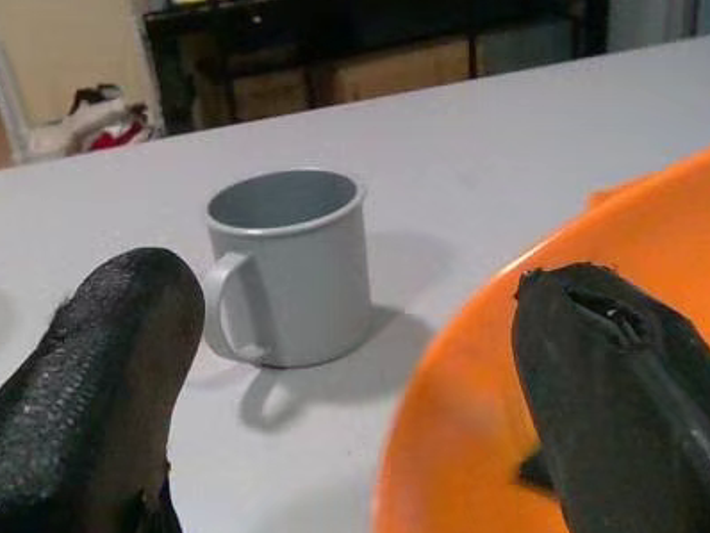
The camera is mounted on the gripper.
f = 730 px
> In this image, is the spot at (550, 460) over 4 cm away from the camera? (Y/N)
Y
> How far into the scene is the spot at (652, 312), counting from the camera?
~7.8 cm
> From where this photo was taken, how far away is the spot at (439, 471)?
~15.8 cm
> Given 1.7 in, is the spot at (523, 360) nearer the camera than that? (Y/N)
N
